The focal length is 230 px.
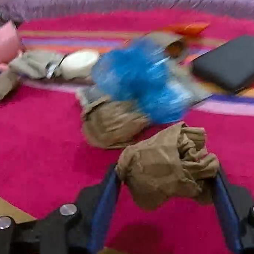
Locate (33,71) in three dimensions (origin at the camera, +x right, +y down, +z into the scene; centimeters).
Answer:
(-13.5, -7.4, 29.8)

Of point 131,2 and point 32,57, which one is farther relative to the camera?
point 131,2

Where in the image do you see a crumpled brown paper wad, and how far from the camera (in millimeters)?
[168, 168], 110 millimeters

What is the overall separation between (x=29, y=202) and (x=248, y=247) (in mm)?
173

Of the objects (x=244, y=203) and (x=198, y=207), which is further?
(x=198, y=207)

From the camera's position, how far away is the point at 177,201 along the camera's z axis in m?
0.16

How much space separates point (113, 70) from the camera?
21.1 cm

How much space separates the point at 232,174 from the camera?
170 mm

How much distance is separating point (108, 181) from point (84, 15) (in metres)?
0.48

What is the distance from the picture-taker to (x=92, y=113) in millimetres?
189

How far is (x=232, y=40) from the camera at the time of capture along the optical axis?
309mm

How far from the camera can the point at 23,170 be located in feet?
0.67

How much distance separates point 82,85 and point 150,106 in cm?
13.0

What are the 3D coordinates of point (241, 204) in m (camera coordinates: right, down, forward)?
(0.044, 0.032, 0.078)

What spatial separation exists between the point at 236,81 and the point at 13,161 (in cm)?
26.3

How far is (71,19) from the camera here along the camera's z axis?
0.48 meters

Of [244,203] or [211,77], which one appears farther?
[211,77]

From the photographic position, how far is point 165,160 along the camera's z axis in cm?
11.1
